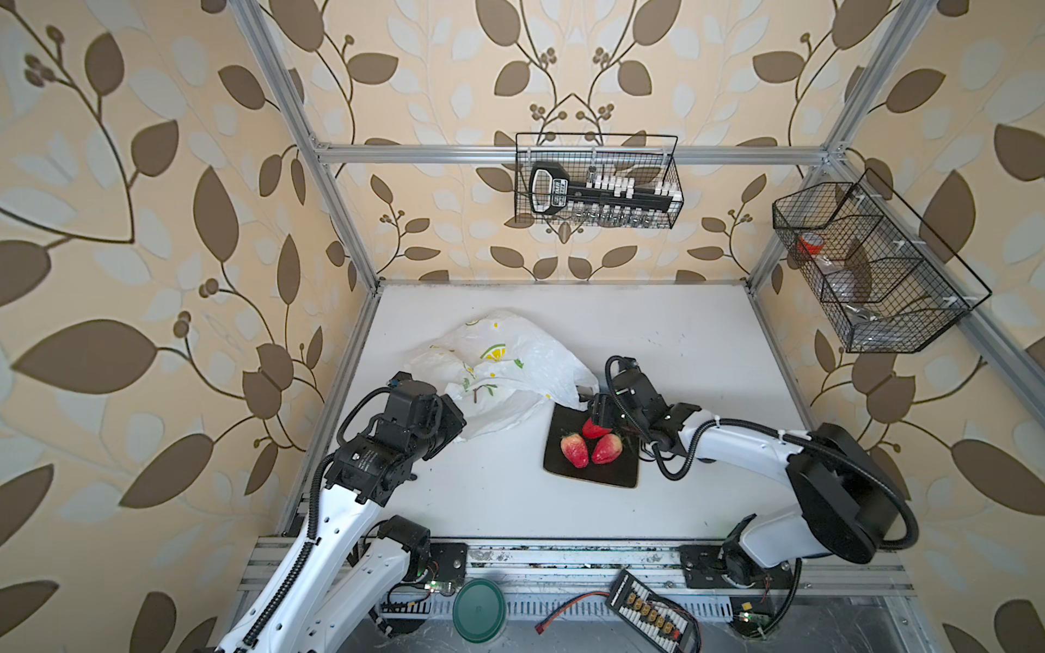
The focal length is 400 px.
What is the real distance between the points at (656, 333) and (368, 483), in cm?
83.5
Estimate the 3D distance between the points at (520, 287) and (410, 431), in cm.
73.2
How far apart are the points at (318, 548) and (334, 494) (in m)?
0.056
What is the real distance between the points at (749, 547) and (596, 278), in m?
0.811
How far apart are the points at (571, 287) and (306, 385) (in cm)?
75.4
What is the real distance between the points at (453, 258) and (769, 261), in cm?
93.5
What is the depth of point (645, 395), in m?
0.691
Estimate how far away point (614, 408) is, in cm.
80.7
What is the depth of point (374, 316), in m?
1.155
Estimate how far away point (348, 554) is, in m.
0.469
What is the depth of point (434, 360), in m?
0.892
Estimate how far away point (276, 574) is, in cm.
43.2
